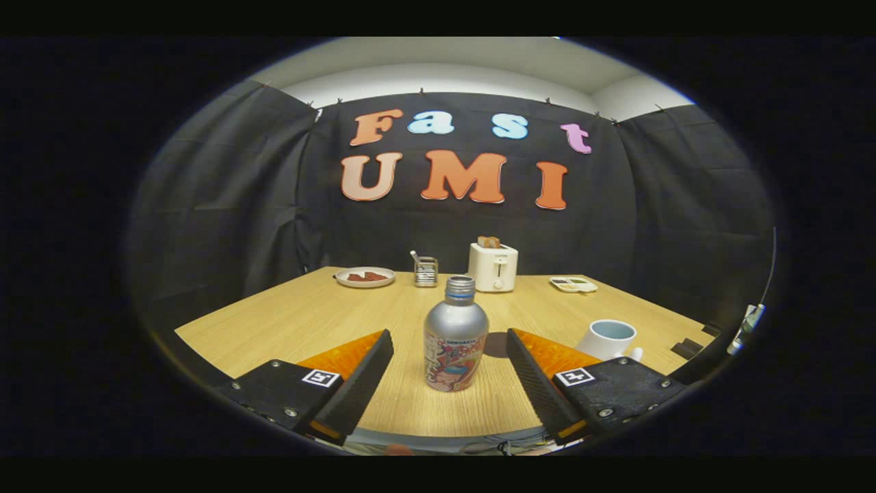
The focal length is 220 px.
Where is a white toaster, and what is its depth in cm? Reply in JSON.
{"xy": [493, 266], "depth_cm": 59.5}
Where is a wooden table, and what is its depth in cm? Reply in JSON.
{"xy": [294, 322], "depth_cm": 35.0}
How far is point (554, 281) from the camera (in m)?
0.67
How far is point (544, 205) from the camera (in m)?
0.78
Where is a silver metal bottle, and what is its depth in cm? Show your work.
Position in the image: (456, 335)
Endpoints: (423, 333), (488, 333)
Span in the image = 488 - 423 = 65 px
Actual span ~ 6.1 cm
Depth = focal length * actual span / span in the image = 220 * 6.1 / 65 = 20.6 cm
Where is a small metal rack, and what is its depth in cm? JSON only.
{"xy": [424, 270], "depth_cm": 63.6}
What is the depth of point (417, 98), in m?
0.73
